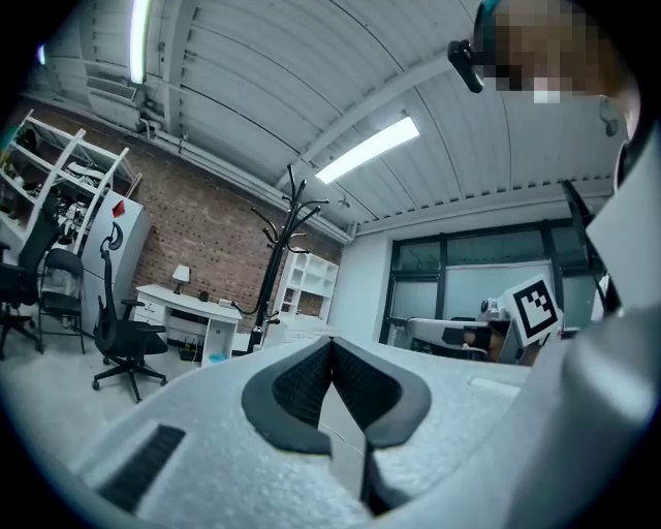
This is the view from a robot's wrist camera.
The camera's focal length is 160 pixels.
Input: depth from camera for the point at (438, 268)
Output: around 2.37 metres
Input: depth from camera for the point at (378, 206)
Output: around 2.60 metres
Input: depth from camera for the point at (364, 248)
Output: around 3.16 metres
Input: depth from camera for the point at (216, 266)
Output: around 1.96 metres
Input: depth from camera for the point at (305, 228)
Output: around 3.00 metres
Input: depth from camera for the point at (344, 175)
Output: around 2.09 metres
